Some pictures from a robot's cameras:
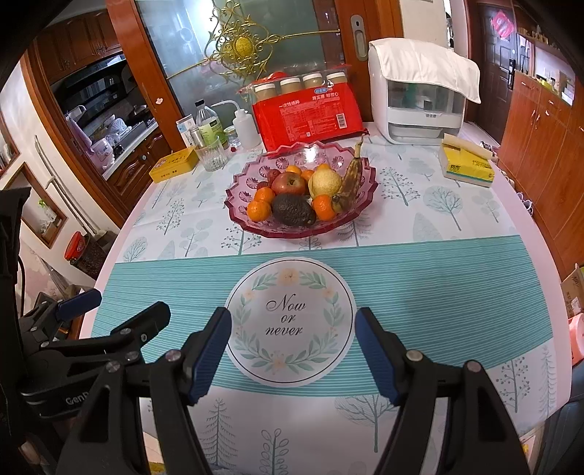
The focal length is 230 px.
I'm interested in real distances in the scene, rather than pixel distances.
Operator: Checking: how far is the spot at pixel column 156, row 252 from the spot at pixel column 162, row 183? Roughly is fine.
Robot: 0.33 m
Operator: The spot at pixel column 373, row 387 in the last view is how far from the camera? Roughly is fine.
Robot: 0.23 m
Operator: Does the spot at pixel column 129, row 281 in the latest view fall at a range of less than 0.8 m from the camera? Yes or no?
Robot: yes
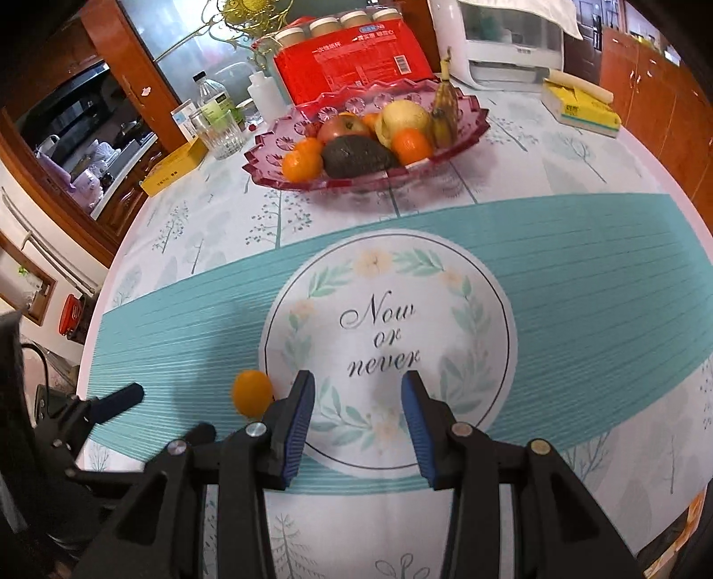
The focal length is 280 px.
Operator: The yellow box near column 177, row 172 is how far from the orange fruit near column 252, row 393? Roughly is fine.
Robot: 0.60 m
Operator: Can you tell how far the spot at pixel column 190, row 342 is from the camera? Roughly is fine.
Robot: 0.25 m
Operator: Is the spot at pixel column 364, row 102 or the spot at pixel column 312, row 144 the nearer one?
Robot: the spot at pixel column 312, row 144
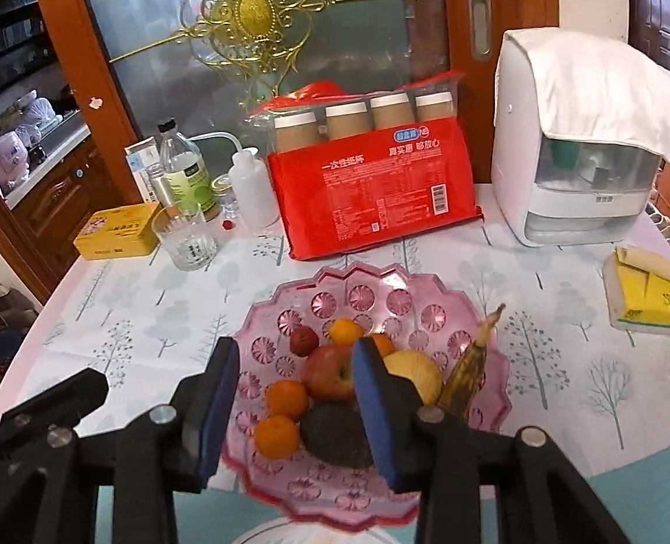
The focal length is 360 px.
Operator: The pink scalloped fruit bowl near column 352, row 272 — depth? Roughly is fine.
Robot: 0.40 m
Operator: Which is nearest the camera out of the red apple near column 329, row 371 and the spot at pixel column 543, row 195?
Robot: the red apple near column 329, row 371
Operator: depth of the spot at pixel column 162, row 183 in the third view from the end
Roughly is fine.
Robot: 0.65 m
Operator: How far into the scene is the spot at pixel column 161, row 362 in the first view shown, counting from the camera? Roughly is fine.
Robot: 0.07 m
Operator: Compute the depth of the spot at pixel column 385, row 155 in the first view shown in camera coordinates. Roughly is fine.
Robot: 0.50 m
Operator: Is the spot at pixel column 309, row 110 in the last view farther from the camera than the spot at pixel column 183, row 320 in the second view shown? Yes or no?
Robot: yes
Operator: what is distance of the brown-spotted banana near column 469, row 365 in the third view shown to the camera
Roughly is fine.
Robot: 0.29 m
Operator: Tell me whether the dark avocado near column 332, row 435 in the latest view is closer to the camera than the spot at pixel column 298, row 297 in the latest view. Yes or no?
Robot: yes
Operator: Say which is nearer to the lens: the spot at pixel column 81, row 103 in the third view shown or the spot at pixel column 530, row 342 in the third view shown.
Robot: the spot at pixel column 530, row 342 in the third view shown
